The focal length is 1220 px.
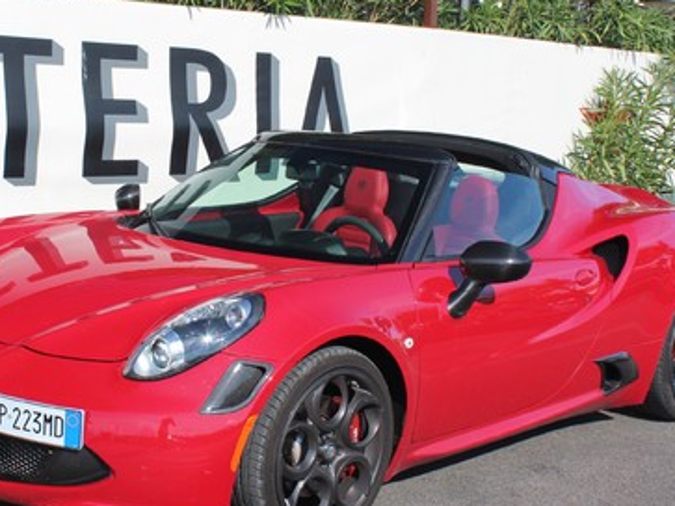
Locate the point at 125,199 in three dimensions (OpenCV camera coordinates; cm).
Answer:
(-97, -24, 553)

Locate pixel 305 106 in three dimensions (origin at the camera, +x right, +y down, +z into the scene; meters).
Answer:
(-0.21, -0.96, 8.02)

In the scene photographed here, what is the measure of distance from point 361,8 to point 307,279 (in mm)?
5055

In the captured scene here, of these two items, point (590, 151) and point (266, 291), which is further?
point (590, 151)

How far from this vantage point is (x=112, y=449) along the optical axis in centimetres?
355

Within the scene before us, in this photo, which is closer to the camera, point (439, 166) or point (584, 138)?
point (439, 166)

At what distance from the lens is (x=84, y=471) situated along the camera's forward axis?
11.8 ft

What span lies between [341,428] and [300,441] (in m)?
0.17

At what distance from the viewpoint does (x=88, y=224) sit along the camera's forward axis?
5132mm

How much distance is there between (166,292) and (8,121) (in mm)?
2863

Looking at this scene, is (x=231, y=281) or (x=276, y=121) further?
(x=276, y=121)

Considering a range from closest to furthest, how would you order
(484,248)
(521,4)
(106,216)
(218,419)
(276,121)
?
1. (218,419)
2. (484,248)
3. (106,216)
4. (276,121)
5. (521,4)

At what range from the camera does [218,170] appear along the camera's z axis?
538 centimetres

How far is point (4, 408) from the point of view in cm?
362

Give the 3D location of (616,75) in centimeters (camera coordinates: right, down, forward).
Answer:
(248, -158, 1107)

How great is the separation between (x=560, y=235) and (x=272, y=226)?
1.22 meters

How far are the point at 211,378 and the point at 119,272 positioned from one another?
0.78 meters

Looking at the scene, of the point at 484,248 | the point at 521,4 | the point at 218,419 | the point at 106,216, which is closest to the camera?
the point at 218,419

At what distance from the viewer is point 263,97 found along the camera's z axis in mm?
7717

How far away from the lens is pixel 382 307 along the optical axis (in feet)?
13.7

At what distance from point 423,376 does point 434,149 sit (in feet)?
3.65

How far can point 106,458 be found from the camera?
11.7 ft

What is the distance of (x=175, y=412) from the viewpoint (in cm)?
358
